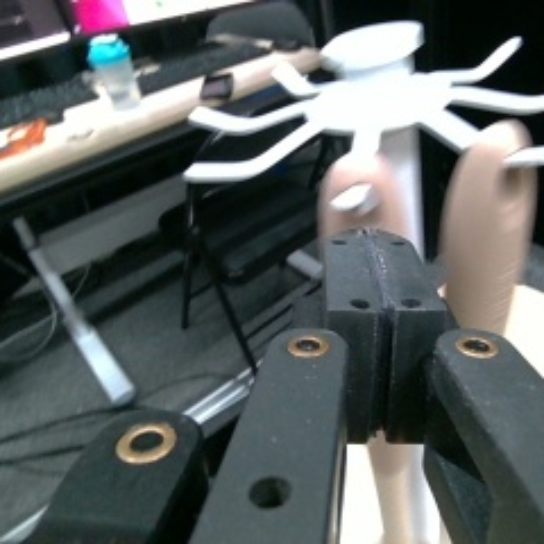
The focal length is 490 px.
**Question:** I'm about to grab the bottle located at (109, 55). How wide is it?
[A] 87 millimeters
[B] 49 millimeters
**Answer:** A

